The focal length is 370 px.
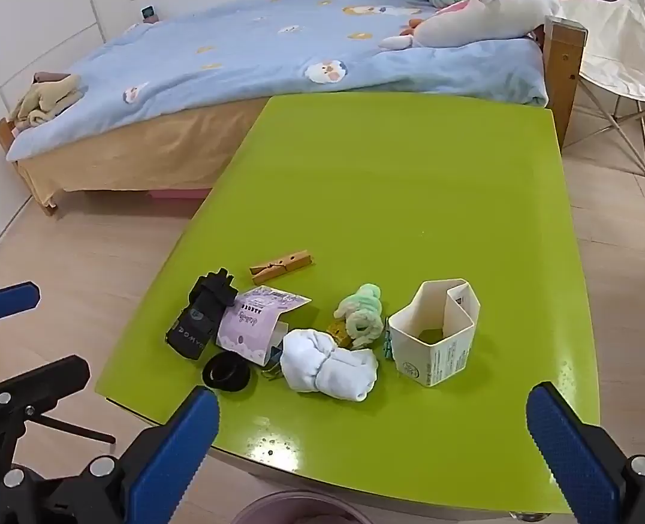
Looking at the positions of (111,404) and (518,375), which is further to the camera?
(111,404)

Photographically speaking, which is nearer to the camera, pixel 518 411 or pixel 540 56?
pixel 518 411

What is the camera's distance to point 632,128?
1.039m

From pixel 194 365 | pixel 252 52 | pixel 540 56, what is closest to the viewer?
pixel 194 365

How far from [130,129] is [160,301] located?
0.707m

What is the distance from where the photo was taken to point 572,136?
3.523ft

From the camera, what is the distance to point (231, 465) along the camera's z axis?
603 millimetres

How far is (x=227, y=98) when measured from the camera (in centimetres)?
71.0

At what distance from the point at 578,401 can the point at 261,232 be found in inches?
13.92

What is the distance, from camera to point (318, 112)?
1.899ft

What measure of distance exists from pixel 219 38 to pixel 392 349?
129.7 centimetres

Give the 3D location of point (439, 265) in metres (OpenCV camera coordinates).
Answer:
(0.109, 0.003, 0.333)

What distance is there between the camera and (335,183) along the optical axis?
1.451 feet

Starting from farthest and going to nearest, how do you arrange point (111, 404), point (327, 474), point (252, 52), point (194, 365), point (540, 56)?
point (252, 52)
point (111, 404)
point (540, 56)
point (194, 365)
point (327, 474)

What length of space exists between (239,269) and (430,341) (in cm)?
21.0

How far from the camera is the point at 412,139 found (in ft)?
1.574

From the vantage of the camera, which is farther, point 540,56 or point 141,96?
point 141,96

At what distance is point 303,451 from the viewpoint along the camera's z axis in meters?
0.245

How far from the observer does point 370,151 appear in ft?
1.560

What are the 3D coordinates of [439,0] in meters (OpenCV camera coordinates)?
(0.362, -0.908, 0.985)

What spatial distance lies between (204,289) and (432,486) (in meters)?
0.240

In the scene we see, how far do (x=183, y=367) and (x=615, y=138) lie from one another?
157.2 cm

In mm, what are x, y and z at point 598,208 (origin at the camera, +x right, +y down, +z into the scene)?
(780, -168, 834)
